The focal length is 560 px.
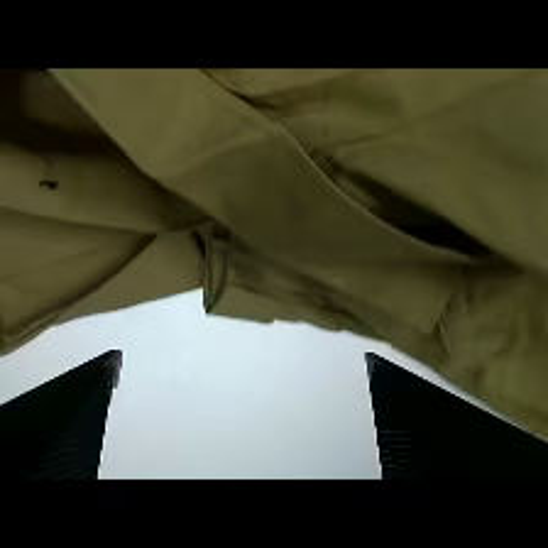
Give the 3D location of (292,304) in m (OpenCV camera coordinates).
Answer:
(0.026, 0.001, 0.264)

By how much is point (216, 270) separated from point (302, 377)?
0.07 m

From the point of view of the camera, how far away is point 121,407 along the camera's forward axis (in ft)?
0.92

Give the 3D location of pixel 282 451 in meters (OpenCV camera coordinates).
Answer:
(0.023, 0.076, 0.285)

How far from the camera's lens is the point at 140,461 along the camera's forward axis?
281mm

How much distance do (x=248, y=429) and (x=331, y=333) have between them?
6.4 centimetres

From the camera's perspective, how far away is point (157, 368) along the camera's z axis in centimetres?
27.9

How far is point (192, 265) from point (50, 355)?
0.09m

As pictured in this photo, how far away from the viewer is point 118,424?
0.28m

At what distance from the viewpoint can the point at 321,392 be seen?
285 millimetres

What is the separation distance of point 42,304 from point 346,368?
0.15 metres

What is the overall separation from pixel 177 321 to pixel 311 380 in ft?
0.24

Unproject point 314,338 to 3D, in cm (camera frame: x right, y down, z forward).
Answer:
(3.9, 1.8, 28.3)

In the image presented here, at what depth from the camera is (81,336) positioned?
27.4 cm

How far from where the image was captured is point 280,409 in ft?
0.93

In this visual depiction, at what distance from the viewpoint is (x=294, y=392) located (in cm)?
28.4

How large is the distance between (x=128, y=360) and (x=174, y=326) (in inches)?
1.13

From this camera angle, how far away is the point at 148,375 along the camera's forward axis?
27.9cm
